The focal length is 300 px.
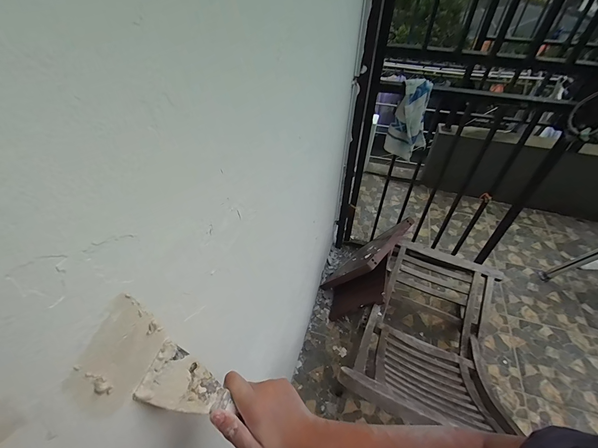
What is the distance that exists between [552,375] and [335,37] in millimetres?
1969

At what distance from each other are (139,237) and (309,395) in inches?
56.22

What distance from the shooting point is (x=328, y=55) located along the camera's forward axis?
1370 millimetres

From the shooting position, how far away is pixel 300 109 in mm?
1624

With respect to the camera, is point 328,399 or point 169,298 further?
point 328,399

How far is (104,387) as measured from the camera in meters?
0.217

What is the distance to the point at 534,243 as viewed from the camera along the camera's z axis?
7.219 ft

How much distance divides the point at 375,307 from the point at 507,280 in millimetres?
1135

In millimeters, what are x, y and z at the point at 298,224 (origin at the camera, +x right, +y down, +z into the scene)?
(-2, 5, 1958)

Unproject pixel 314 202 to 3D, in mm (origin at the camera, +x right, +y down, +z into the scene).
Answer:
(99, -137, 1885)

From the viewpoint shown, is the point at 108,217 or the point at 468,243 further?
the point at 468,243

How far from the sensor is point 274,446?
1.001 ft

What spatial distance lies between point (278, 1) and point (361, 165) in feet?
2.963

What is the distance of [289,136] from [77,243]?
1637 millimetres

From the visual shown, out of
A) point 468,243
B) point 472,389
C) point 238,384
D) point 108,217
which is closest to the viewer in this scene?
point 108,217

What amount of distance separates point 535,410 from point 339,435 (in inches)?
63.50

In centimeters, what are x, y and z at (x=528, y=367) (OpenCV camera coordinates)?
(118.6, 74.2, 152.5)

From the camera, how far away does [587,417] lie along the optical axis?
1.389 metres

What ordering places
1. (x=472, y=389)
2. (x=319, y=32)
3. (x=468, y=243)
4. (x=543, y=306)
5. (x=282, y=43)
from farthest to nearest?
(x=468, y=243), (x=543, y=306), (x=282, y=43), (x=319, y=32), (x=472, y=389)

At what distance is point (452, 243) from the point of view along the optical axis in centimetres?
217.5

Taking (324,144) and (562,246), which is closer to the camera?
(324,144)

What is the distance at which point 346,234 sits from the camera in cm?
203.3

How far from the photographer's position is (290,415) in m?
0.335
